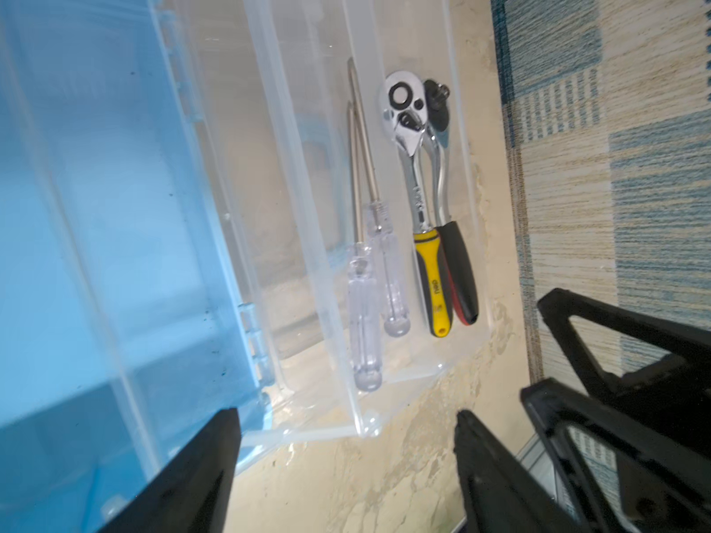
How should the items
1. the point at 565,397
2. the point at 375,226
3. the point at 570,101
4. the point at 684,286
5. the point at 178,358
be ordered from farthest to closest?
1. the point at 570,101
2. the point at 684,286
3. the point at 178,358
4. the point at 375,226
5. the point at 565,397

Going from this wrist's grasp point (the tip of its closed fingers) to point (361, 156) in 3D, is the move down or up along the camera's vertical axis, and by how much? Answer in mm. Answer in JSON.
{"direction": "up", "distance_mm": 105}

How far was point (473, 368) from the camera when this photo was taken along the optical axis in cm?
42.0

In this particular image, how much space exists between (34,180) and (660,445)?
30.8cm

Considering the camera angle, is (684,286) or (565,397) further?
(684,286)

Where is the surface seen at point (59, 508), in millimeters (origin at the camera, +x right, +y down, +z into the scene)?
(-164, 126, 162)

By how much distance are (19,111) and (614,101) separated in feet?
1.895

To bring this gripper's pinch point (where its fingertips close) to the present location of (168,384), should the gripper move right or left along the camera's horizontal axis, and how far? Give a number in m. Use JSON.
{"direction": "left", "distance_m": 0.129}

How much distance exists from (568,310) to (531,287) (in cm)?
41.0

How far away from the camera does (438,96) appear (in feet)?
0.579

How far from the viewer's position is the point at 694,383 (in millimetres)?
146

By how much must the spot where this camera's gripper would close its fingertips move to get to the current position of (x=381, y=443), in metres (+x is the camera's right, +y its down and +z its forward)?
(0.032, 0.131, 0.235)

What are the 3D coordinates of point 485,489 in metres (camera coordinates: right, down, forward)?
(0.033, 0.053, 0.079)

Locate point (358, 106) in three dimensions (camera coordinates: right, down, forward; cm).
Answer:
(0.1, -8.0, 15.7)

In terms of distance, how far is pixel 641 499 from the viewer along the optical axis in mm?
136

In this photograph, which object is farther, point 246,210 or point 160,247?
point 246,210

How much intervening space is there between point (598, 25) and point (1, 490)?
68.0cm

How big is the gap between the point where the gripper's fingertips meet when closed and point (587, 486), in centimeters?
9.4

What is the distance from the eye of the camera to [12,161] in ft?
0.521

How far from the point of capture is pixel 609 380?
174mm

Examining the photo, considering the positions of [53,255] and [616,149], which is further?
[616,149]

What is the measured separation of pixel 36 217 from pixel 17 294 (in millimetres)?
43

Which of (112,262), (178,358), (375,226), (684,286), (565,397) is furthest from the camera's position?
(684,286)

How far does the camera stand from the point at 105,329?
0.188 meters

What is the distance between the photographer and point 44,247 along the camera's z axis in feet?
0.554

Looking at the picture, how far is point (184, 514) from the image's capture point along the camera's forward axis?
6.6cm

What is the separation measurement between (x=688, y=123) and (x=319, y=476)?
1.735ft
